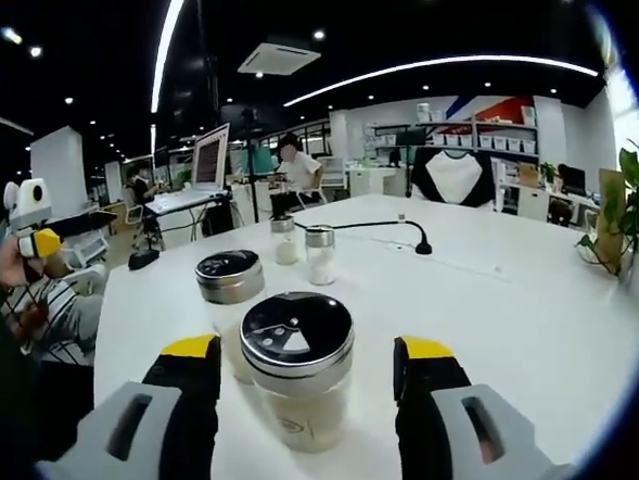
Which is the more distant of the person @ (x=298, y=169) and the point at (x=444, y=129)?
The point at (x=444, y=129) is farther.
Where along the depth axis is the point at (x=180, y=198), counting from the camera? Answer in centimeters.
Close to 74.0cm.
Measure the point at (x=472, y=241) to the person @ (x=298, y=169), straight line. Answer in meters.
Best guess: 2.185m.
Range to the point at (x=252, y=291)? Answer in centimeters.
It's 15.6cm away.
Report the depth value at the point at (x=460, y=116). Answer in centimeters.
Somewhere near 379.3cm.
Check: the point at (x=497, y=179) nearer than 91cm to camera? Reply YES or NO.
NO.
